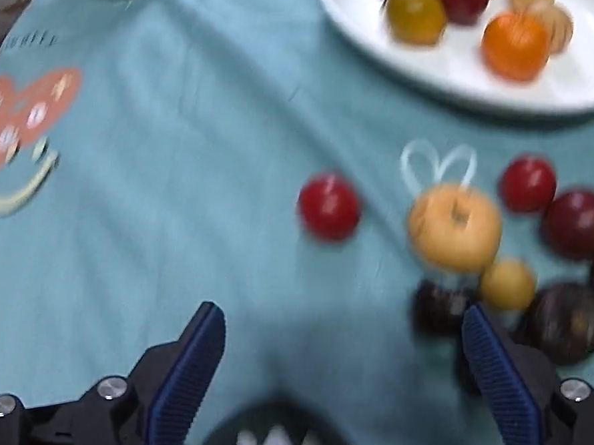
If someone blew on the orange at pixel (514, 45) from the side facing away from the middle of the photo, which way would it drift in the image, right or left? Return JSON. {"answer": "left"}
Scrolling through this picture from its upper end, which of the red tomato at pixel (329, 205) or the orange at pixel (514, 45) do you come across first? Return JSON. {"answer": "the orange"}
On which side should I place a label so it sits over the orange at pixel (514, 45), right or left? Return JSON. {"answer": "right"}
